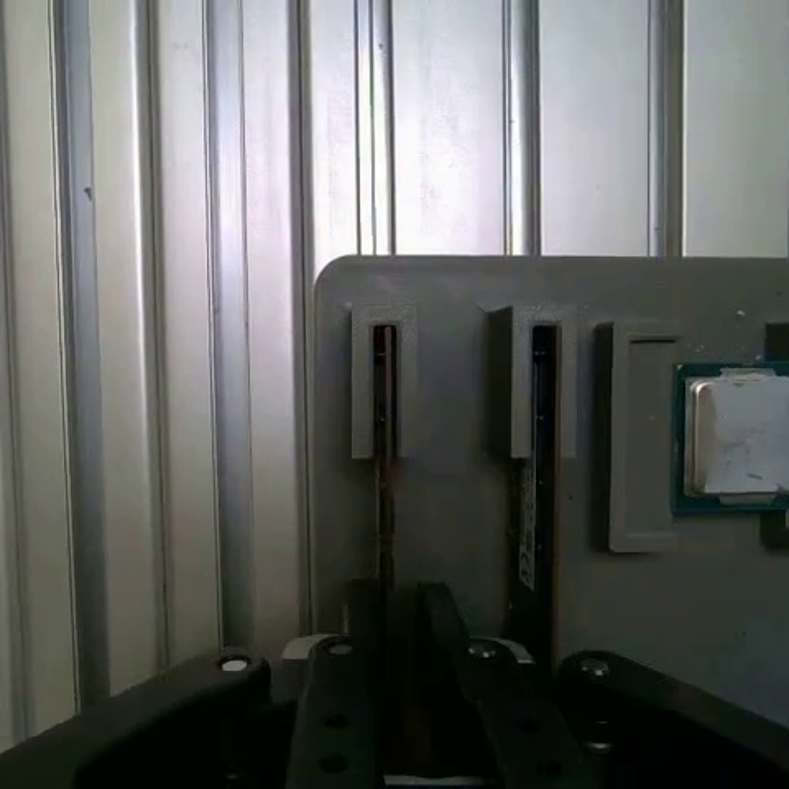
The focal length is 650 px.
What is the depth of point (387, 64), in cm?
17.1
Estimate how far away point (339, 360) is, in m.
0.164
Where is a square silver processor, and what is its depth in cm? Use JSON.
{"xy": [748, 428], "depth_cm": 15.8}
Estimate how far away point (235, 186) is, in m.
0.172
